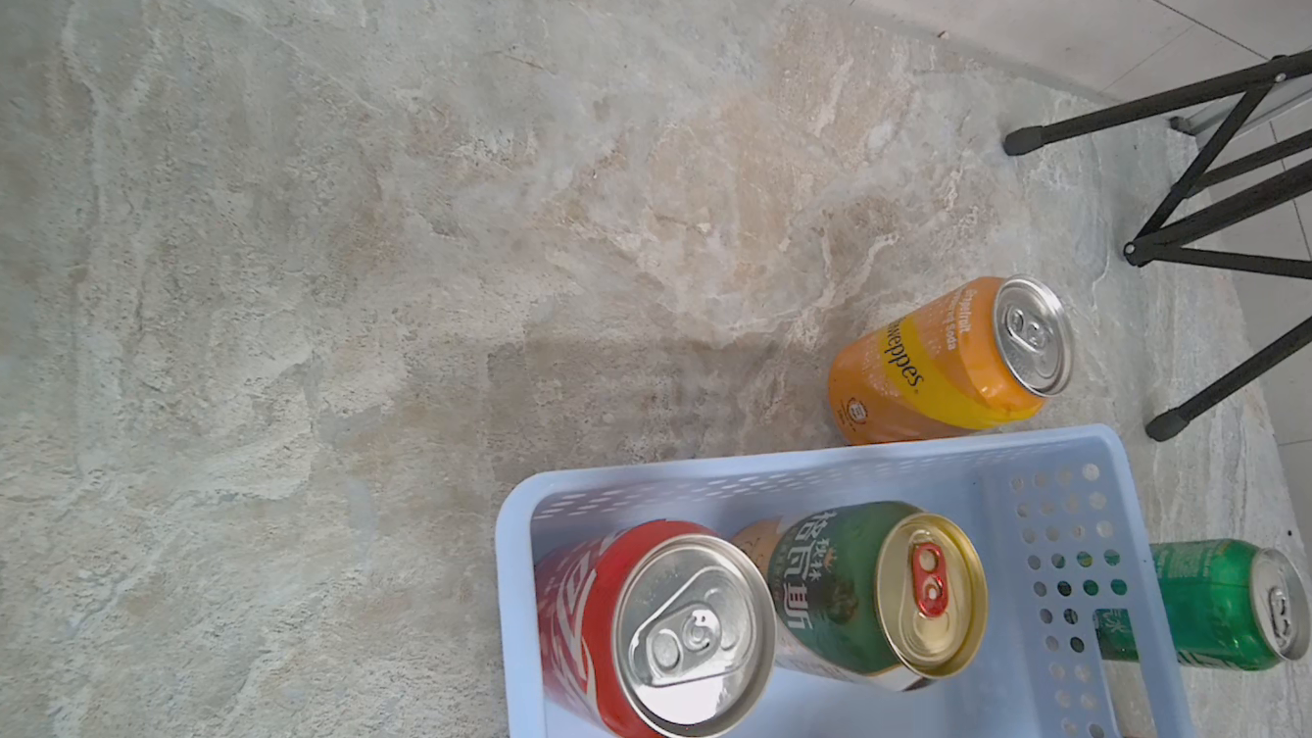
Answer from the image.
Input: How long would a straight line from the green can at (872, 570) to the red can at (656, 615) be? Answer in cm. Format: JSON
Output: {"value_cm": 8.1}
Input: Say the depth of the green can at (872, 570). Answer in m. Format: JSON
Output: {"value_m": 0.224}
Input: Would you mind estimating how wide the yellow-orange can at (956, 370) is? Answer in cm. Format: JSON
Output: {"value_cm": 6.1}
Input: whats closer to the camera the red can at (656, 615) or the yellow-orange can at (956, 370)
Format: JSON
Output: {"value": "red can"}
